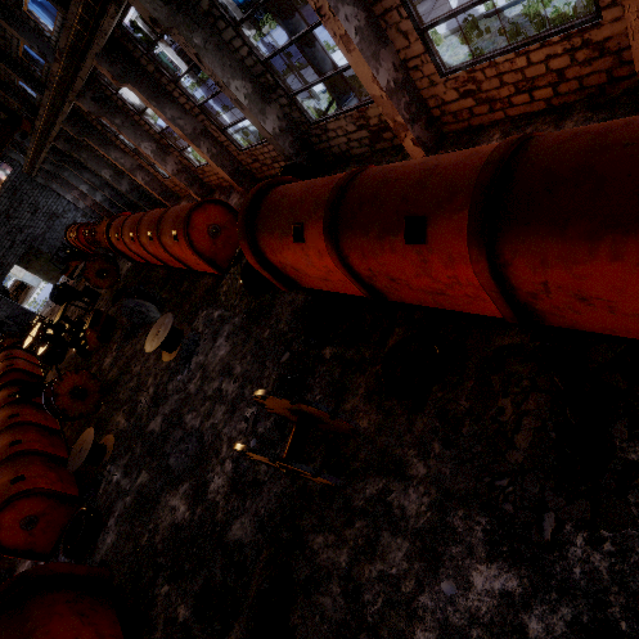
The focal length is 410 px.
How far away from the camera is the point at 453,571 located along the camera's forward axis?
16.9ft

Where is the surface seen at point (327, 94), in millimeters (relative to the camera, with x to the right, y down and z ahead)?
(270, -9463, 18270)

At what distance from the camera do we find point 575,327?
18.8 feet

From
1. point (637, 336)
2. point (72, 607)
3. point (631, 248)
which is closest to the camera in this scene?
point (631, 248)

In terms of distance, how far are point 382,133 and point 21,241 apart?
39778 mm

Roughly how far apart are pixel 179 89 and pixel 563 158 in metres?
13.5

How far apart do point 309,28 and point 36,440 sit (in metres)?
16.5

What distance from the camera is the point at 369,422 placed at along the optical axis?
7.22 m

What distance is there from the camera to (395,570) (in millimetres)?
5553

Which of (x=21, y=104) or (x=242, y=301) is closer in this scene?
(x=242, y=301)

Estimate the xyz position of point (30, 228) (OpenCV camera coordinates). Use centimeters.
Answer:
(-2723, -844, 3811)

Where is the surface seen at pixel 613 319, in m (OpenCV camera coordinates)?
(3.51, 0.03, 5.11)

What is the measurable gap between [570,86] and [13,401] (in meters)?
22.7

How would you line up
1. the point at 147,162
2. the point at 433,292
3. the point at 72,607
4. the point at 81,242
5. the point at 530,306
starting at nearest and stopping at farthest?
the point at 530,306, the point at 433,292, the point at 72,607, the point at 147,162, the point at 81,242

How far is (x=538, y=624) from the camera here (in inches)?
172

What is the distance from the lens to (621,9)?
6561 mm

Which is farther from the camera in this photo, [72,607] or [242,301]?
[242,301]

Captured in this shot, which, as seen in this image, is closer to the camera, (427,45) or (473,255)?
(473,255)

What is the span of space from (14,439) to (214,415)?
10.3 metres

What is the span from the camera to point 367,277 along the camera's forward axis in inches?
311

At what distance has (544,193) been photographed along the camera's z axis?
4.78m

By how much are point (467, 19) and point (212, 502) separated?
603 inches

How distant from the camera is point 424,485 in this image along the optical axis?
19.7 feet
